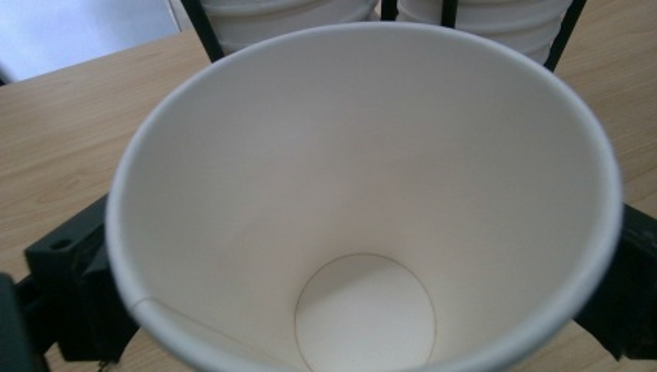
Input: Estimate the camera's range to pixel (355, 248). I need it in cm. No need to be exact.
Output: 13cm.
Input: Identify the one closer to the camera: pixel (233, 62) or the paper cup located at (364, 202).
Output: Pixel (233, 62).
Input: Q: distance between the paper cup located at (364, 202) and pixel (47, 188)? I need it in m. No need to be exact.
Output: 0.24m.
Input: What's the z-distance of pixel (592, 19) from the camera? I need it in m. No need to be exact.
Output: 0.28m.
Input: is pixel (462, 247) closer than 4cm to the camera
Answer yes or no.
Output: No.
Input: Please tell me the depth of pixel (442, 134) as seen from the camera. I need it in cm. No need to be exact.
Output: 9cm.
